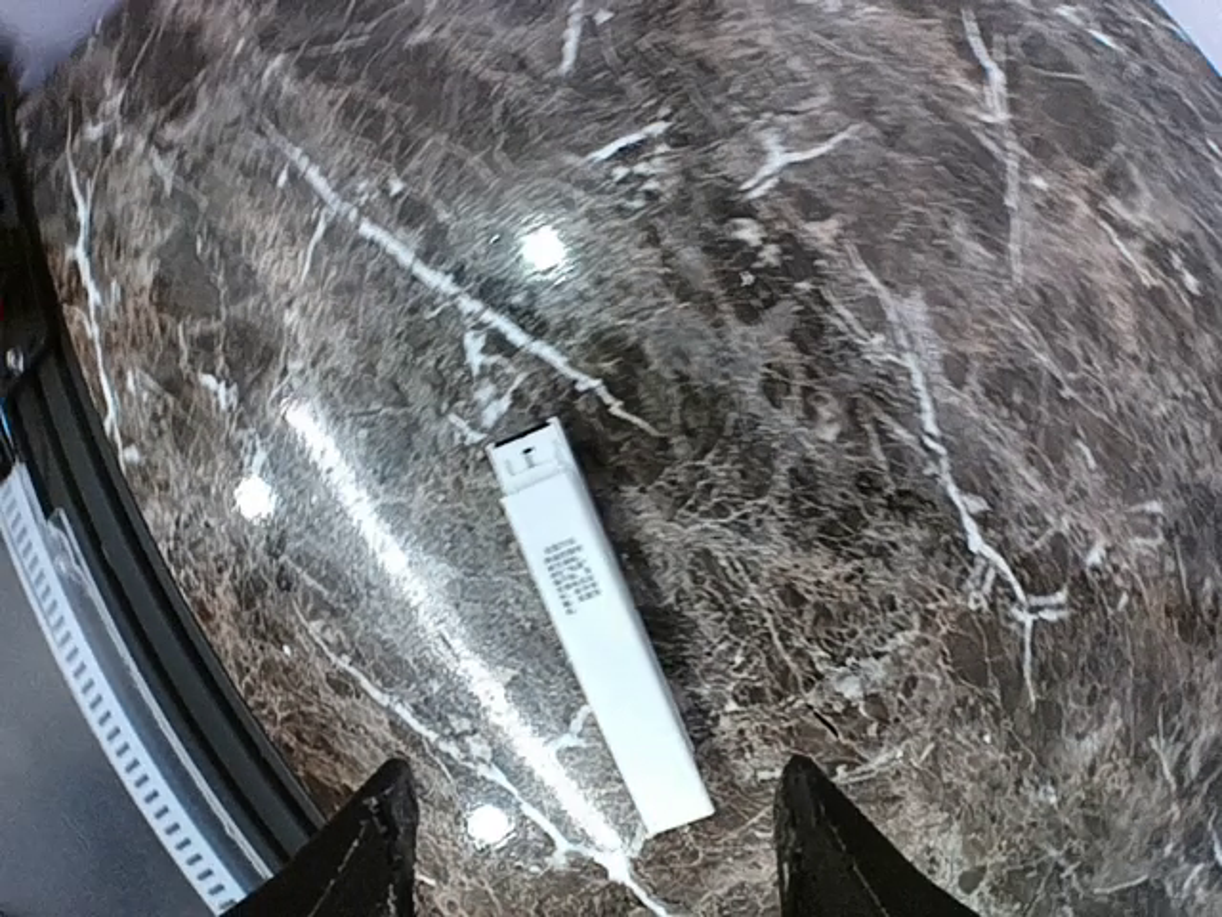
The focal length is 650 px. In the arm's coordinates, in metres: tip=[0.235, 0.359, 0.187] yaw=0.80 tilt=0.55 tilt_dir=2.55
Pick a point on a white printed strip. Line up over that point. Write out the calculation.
White printed strip: at (23, 526)
Going straight down, the gripper lands at: (640, 634)
Offset right in the picture ≈ -0.384 m
Offset up in the picture ≈ 0.032 m
Picture right, in the arm's axes = (cos(yaw), sin(yaw)) = (cos(0.80), sin(0.80)) = (0.697, 0.717)
Picture up, in the arm's axes = (-sin(yaw), cos(yaw)) = (-0.717, 0.697)
Move = offset right * picture right + offset up * picture up = -0.384 * (0.697, 0.717) + 0.032 * (-0.717, 0.697) = (-0.291, -0.253) m
Goal = tip + move = (0.235, 0.359) + (-0.291, -0.253) = (-0.056, 0.106) m
Length of the move = sqrt((-0.291)^2 + (-0.253)^2) = 0.386 m
Lined up already (within 0.02 m)? 0.386 >= 0.02, so no
